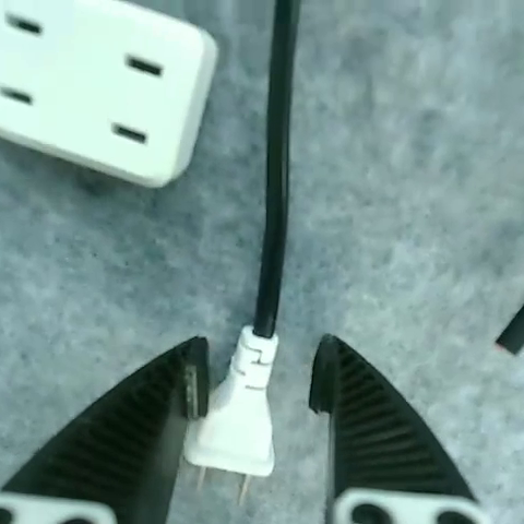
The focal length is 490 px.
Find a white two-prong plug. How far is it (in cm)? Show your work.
Position in the image: (233, 439)
Endpoints: (222, 469), (273, 336)
Span in the image = √((273 - 222)² + (469 - 336)²) = 142 px
Real span ≈ 3.8 cm
Distance from the camera = focal length · real span / span in the image = 490 · 3.8 / 142 = 13.1 cm
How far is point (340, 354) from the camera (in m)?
0.115
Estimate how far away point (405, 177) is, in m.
0.109
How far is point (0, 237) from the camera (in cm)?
11.8
